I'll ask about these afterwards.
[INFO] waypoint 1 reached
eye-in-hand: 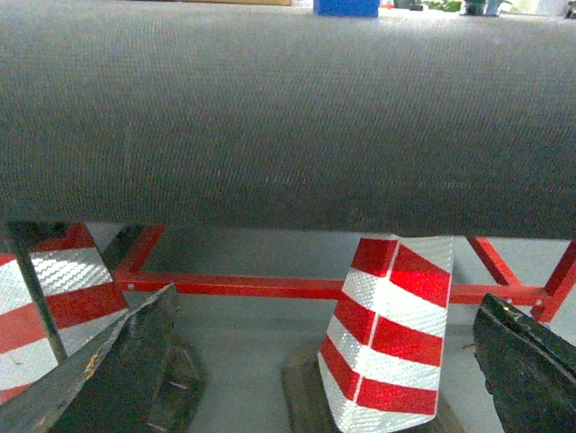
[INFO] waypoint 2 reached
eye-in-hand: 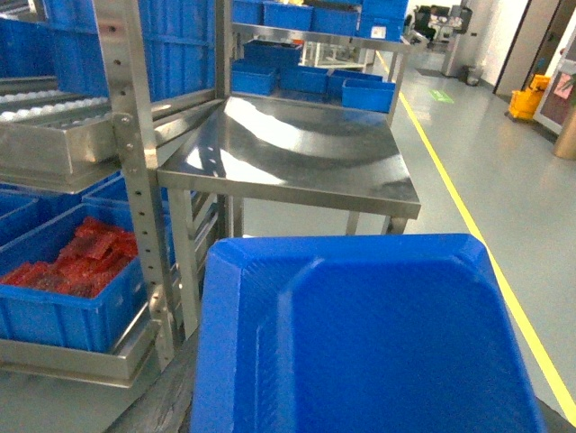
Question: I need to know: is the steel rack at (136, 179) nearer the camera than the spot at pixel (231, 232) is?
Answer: yes

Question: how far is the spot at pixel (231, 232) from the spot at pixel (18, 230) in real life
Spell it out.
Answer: seventy-two centimetres

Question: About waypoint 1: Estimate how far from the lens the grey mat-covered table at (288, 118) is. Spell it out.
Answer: twelve centimetres

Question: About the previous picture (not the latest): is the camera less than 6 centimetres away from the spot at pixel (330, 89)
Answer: no

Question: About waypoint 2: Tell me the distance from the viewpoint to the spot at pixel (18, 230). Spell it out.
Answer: one hundred fourteen centimetres

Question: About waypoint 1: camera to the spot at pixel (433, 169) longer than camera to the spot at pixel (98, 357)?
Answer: yes

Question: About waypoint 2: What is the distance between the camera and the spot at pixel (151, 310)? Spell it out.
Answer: ninety-three centimetres

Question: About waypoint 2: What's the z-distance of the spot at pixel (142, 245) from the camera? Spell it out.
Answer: eighty-one centimetres

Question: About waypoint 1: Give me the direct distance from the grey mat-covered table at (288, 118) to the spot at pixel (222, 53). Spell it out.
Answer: four centimetres

